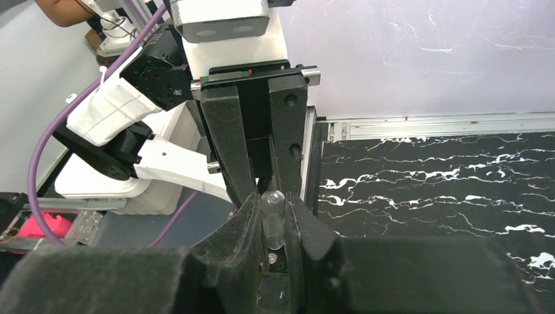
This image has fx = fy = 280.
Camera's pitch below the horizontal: 49 degrees
